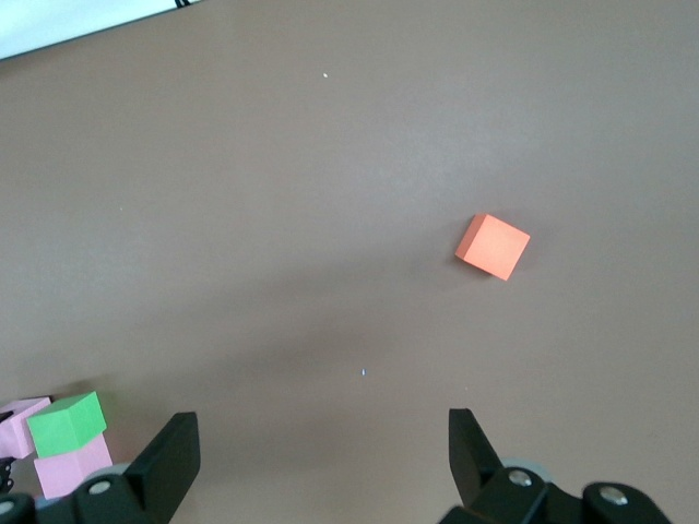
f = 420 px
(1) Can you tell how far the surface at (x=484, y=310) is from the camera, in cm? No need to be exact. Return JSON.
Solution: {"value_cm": 58}
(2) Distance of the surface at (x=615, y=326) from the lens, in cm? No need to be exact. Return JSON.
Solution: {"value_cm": 57}
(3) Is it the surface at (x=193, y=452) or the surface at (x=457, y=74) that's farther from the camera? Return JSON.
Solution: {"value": "surface at (x=457, y=74)"}
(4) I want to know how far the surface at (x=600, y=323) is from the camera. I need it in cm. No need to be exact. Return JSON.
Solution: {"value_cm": 57}
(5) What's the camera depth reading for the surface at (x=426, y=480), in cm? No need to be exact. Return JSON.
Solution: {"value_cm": 61}
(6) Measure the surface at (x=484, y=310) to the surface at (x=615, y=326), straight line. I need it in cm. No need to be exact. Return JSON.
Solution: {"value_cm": 18}
